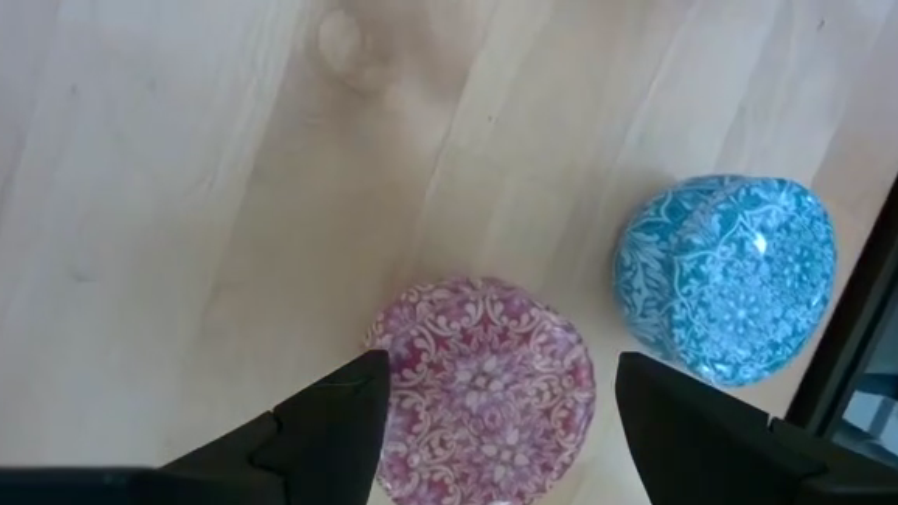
Q: Is the pink patterned tin at (482, 395) positioned less than 2 centimeters from the arm's fingertips?
(1) No (2) Yes
A: (2) Yes
